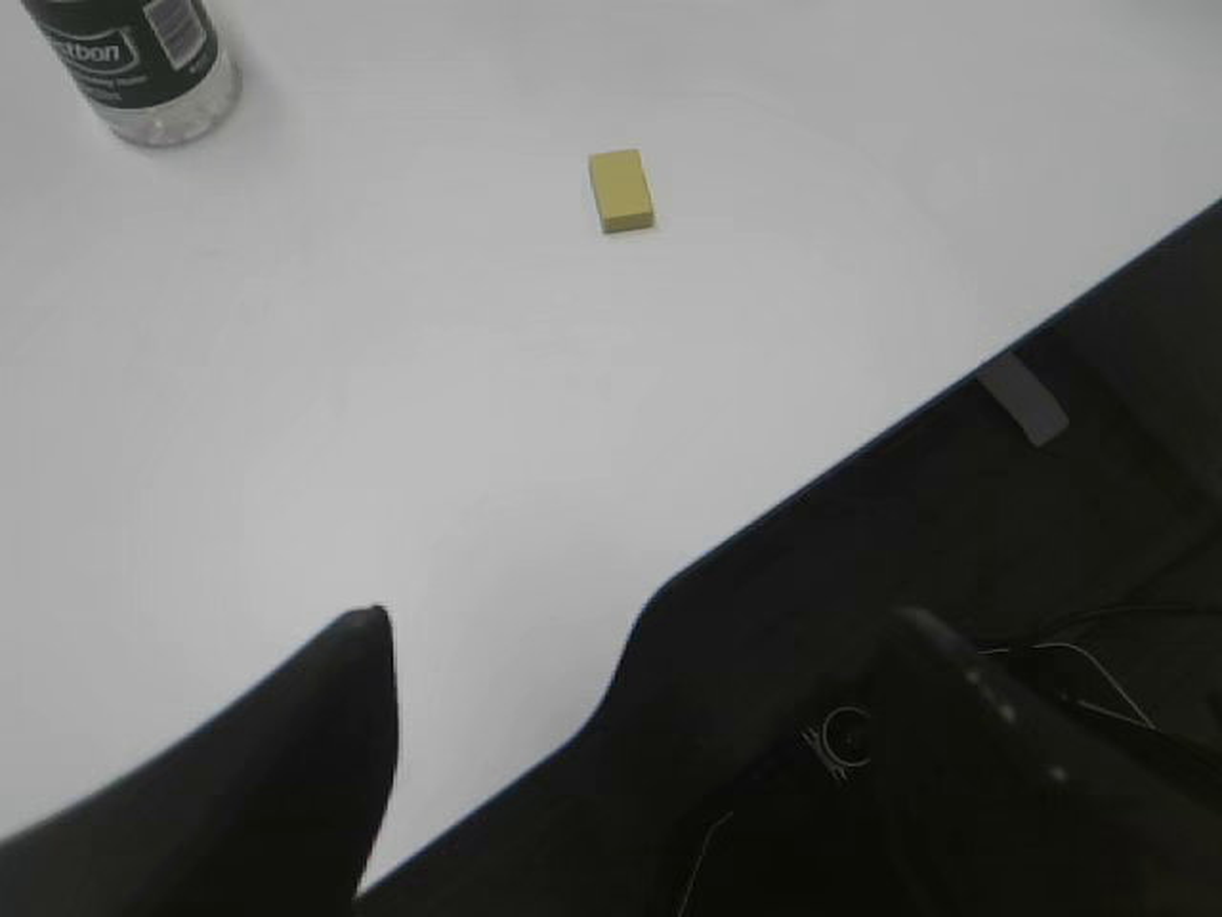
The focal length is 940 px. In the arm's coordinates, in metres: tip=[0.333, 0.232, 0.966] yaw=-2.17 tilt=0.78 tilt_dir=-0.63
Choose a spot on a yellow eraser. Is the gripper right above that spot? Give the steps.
Yellow eraser: pixel (617, 172)
Going straight down, the gripper lands at: (587, 815)
Gap right in the picture ≈ 0.004 m
Gap up in the picture ≈ 0.229 m
Picture right, in the arm's axes = (cos(yaw), sin(yaw)) = (cos(-2.17), sin(-2.17)) = (-0.564, -0.826)
Picture up, in the arm's axes = (-sin(yaw), cos(yaw)) = (0.826, -0.564)
Move = gap right * picture right + gap up * picture up = 0.004 * (-0.564, -0.826) + 0.229 * (0.826, -0.564) = (0.187, -0.132) m
Goal = tip + move = (0.333, 0.232) + (0.187, -0.132) = (0.520, 0.100) m
Distance to move = sqrt(0.187^2 + (-0.132)^2) = 0.229 m
Lined up (within 0.02 m)? 0.229 >= 0.02, so no
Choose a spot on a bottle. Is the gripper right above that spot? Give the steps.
Bottle: pixel (149, 65)
Going straight down, the gripper lands at: (587, 815)
Gap right in the picture ≈ -0.174 m
Gap up in the picture ≈ 0.248 m
Picture right, in the arm's axes = (cos(yaw), sin(yaw)) = (cos(-2.17), sin(-2.17)) = (-0.564, -0.826)
Picture up, in the arm's axes = (-sin(yaw), cos(yaw)) = (0.826, -0.564)
Move = gap right * picture right + gap up * picture up = -0.174 * (-0.564, -0.826) + 0.248 * (0.826, -0.564) = (0.303, 0.004) m
Goal = tip + move = (0.333, 0.232) + (0.303, 0.004) = (0.636, 0.236) m
Distance to move = sqrt(0.303^2 + 0.004^2) = 0.303 m
Lined up (within 0.02 m)? 0.303 >= 0.02, so no
